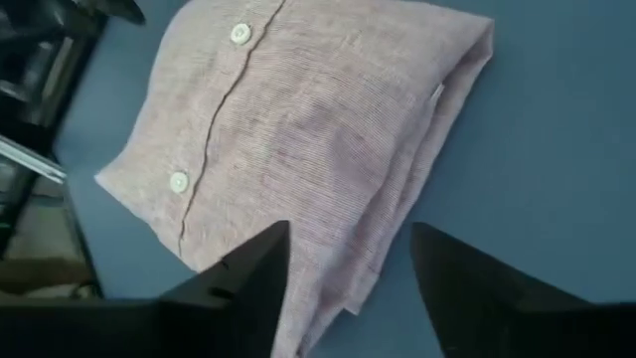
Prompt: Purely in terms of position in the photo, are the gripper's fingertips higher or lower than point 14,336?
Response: higher

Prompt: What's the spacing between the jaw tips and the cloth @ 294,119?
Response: approximately 8.1 centimeters

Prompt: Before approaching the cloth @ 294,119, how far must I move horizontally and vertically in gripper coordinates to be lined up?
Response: left by 2.3 centimeters; up by 2.6 centimeters

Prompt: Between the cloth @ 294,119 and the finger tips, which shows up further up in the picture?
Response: the cloth @ 294,119

